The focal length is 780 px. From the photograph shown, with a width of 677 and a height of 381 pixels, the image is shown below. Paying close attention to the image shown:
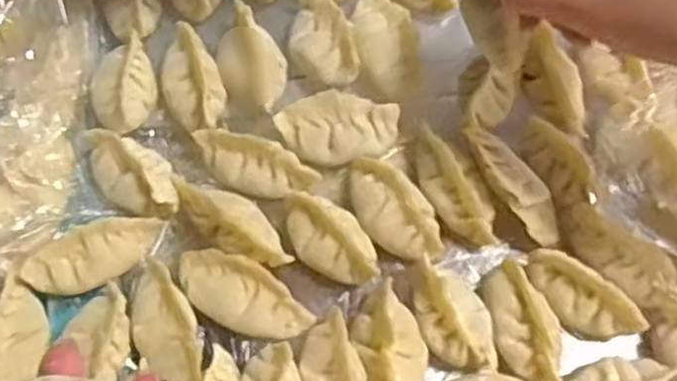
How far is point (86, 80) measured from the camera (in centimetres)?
38.2

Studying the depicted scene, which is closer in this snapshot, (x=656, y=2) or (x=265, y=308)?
(x=656, y=2)

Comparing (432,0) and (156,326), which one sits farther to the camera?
(432,0)

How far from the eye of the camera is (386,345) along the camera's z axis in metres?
0.350

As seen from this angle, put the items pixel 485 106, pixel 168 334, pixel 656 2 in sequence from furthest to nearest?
pixel 485 106
pixel 168 334
pixel 656 2

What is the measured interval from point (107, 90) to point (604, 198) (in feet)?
0.784

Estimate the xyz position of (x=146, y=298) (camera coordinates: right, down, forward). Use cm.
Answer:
(-8.8, 5.0, 35.4)

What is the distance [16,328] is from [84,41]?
0.478 feet

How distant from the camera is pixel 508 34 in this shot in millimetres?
338

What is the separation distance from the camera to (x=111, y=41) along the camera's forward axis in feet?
1.316

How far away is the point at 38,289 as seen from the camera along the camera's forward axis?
1.143ft

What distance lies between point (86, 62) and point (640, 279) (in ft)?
0.931

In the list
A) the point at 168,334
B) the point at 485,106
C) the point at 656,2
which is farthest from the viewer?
the point at 485,106

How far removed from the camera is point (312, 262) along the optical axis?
36.8 centimetres

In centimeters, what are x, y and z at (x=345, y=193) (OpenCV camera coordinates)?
(0.3, 0.2, 39.0)

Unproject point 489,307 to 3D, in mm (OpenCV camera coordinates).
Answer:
(68, 53, 367)

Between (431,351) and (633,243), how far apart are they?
4.10 inches

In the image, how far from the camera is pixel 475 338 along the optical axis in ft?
1.168

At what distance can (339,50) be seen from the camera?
15.40 inches

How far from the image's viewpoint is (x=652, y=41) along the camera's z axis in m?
0.289

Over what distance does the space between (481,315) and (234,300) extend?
11.1cm

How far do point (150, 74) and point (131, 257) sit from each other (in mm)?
95
